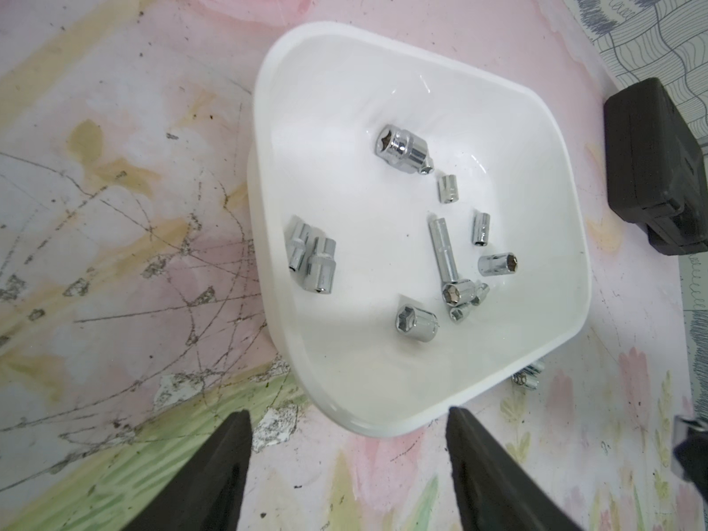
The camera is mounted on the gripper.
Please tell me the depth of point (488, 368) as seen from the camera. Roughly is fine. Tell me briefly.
7 inches, roughly.
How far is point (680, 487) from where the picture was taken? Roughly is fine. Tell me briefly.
17 inches from the camera.
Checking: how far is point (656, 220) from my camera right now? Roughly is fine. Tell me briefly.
16 inches from the camera.
